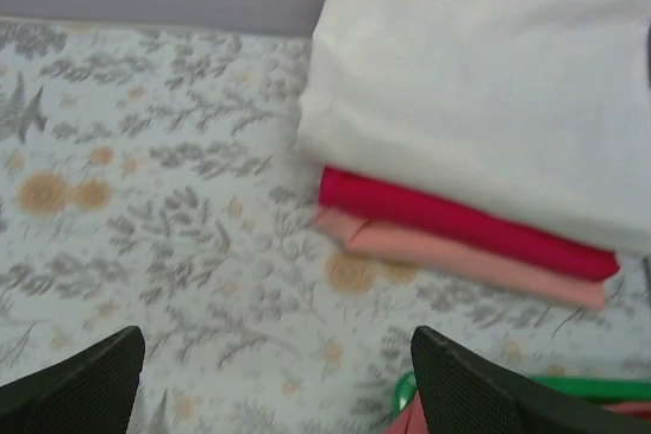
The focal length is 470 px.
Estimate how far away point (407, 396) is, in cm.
28.4
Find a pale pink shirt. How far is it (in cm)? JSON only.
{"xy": [459, 256], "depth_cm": 35.4}
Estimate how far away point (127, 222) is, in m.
0.381
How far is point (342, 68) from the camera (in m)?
0.325
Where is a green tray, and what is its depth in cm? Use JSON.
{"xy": [599, 388], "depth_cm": 29.1}
